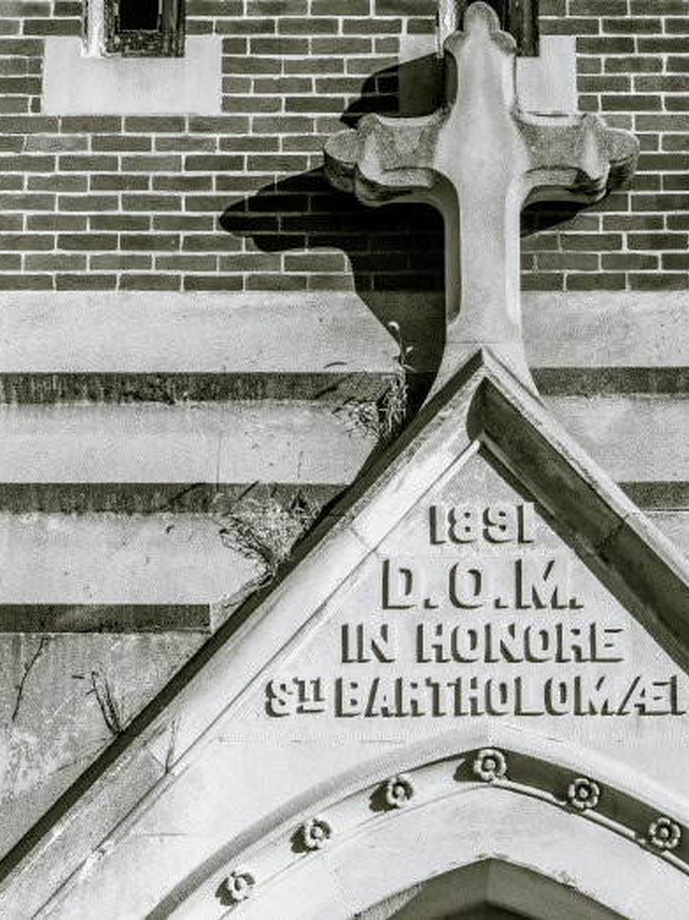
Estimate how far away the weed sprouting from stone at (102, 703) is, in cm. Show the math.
Edge pixels: (78, 674), (119, 735)
Real span ≈ 25.0 cm
Apparent span = √((119 − 78)² + (735 − 674)²) = 73 px
Focal length ≈ 3030 px
Distance from the camera = focal length × real span / apparent span = 3030 × 25.0 / 73 = 1037.7 cm
